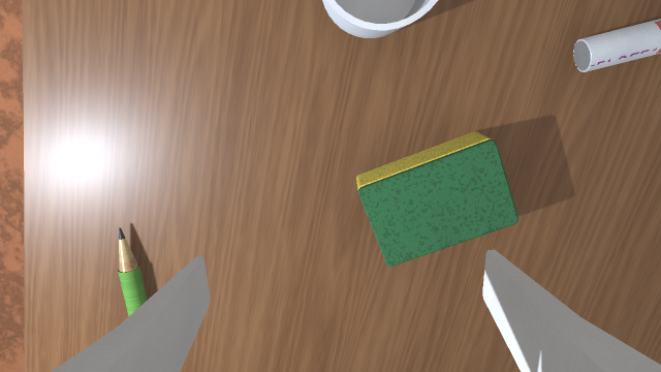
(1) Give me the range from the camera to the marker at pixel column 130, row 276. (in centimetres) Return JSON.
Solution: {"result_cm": 31.7}
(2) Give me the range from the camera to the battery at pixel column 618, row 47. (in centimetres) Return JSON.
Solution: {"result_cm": 25.8}
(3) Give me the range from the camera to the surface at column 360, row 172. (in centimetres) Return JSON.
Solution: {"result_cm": 30.6}
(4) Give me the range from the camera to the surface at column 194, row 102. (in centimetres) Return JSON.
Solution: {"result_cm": 29.4}
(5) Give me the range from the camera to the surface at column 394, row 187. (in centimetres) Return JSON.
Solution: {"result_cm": 26.9}
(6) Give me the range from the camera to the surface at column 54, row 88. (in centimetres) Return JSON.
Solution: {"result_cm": 29.3}
